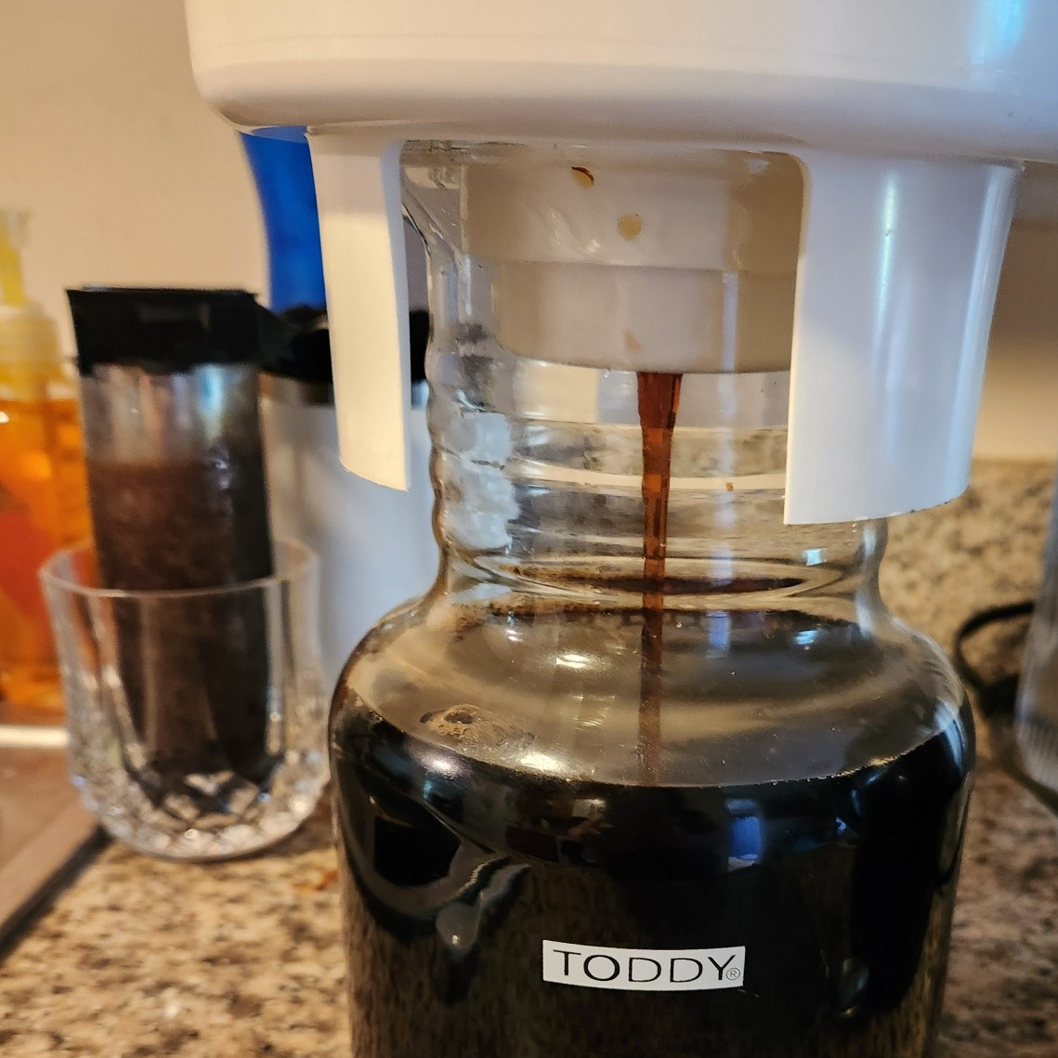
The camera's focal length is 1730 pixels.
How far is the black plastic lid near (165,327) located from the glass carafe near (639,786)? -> 9.5 inches
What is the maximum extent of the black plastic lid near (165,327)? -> 2.0 inches
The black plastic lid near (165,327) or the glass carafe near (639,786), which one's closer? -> the glass carafe
